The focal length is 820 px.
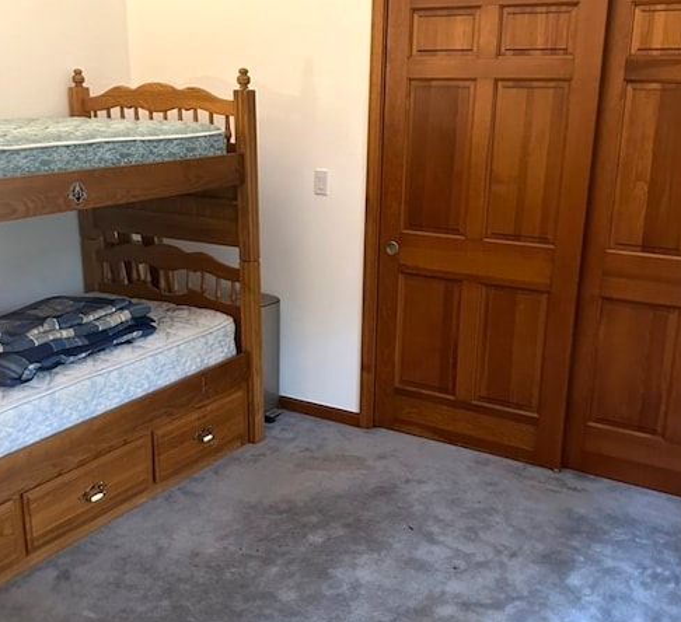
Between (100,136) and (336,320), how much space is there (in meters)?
1.40

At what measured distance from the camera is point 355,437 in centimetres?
356

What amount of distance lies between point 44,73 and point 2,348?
4.48 ft

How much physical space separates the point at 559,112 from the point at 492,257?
1.92 feet

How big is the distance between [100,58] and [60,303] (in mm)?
1195

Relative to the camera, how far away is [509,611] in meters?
2.39

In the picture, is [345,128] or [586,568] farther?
[345,128]

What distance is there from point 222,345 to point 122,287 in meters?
0.64

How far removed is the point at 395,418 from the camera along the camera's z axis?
11.9ft

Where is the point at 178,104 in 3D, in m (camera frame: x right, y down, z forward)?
(-0.62, -0.79, 3.14)

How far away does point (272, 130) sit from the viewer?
3.55 metres

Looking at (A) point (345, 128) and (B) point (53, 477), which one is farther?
(A) point (345, 128)

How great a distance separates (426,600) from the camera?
2.44 m

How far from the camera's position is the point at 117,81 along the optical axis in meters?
3.74

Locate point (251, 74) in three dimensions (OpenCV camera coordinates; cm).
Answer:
(-38, -101, 354)

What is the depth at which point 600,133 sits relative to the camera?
2.95 m

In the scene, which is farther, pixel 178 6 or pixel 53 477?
pixel 178 6

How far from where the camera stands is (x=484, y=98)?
122 inches

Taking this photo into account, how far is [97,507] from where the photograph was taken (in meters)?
2.75

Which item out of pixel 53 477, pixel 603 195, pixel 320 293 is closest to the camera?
pixel 53 477

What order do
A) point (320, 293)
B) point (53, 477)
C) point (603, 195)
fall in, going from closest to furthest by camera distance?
point (53, 477) < point (603, 195) < point (320, 293)

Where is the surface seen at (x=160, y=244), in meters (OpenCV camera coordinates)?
(-0.76, -0.28, 3.48)

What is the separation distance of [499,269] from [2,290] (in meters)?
1.98
